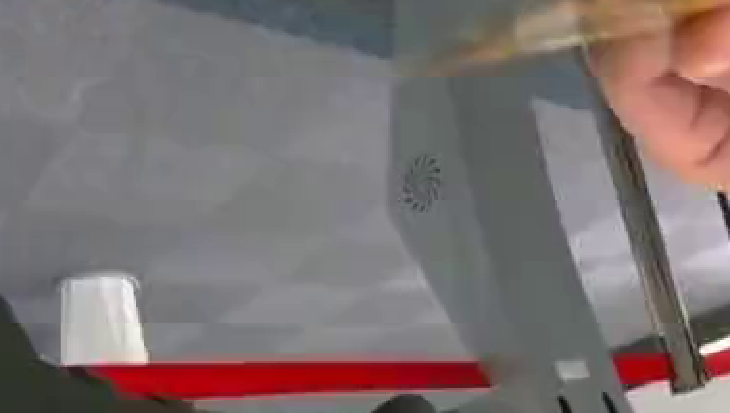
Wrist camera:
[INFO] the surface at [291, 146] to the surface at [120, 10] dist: 74 centimetres
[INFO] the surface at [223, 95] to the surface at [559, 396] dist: 116 centimetres
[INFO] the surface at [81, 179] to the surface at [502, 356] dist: 145 centimetres
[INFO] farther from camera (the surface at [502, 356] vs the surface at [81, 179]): the surface at [81, 179]
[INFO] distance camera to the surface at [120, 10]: 165 centimetres
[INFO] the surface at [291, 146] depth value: 232 centimetres
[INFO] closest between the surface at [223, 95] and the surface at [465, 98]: the surface at [465, 98]
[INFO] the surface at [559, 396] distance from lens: 115 centimetres
